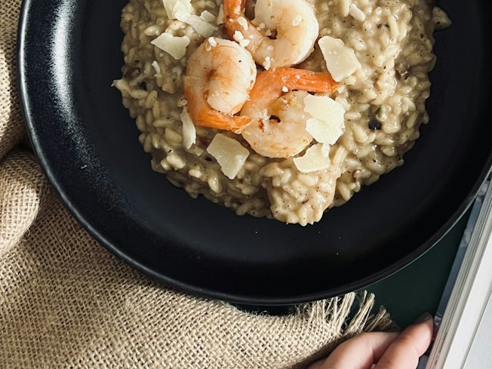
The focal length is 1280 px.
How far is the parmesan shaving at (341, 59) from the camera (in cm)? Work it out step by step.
Edge pixels: (325, 35), (345, 79)
Real span ≈ 2.2 cm
Apparent span = √((345 − 325)² + (79 − 35)²) = 48 px
Distance from the camera = focal length × real span ÷ apparent span = 1280 × 2.2 ÷ 48 = 58.7 cm
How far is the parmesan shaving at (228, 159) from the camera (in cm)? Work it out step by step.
Edge pixels: (209, 143), (244, 165)
Real span ≈ 1.9 cm
Apparent span = √((244 − 209)² + (165 − 143)²) = 41 px
Distance from the camera = focal length × real span ÷ apparent span = 1280 × 1.9 ÷ 41 = 59.3 cm
